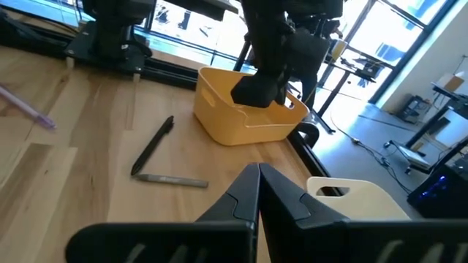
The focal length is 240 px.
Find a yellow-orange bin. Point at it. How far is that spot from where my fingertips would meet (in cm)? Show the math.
Where the fingertips would meet: at (261, 172), depth: about 10.9 cm
Yellow-orange bin: at (238, 124), depth: about 36.2 cm
Ahead = object depth - fingertip depth = 36.2 - 10.9 = 25.3 cm
Right of the fingertips: about -1.2 cm
Down from the fingertips: about -3.0 cm
Distance = sqrt(ahead^2 + right^2 + down^2) = sqrt(25.3^2 + (-1.2)^2 + (-3.0)^2) = 25.5 cm
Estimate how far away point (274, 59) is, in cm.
38.3
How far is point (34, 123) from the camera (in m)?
0.280
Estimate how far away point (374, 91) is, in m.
4.870
